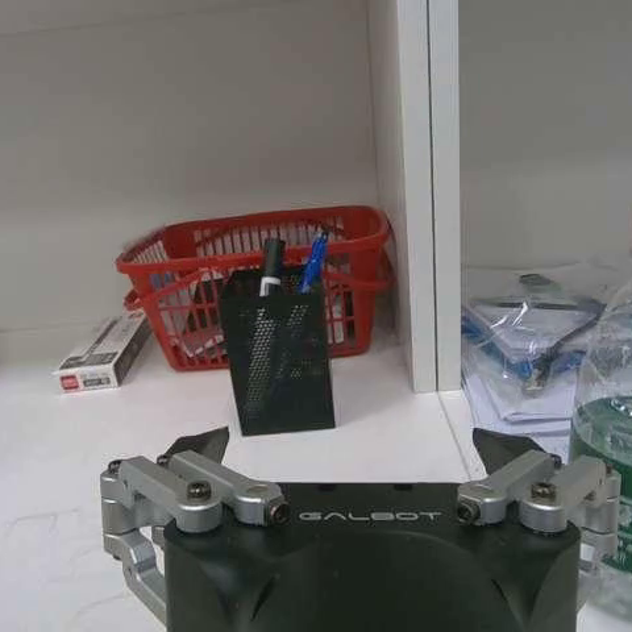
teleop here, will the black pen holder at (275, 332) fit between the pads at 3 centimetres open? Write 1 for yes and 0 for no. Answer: 0
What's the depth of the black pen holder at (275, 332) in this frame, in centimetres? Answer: I'd estimate 35.8 centimetres.
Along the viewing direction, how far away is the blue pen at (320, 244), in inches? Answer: Somewhere near 15.2 inches.
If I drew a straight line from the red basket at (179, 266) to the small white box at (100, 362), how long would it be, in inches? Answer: Looks like 5.3 inches.
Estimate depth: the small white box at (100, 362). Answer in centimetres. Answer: Maybe 48.7 centimetres.
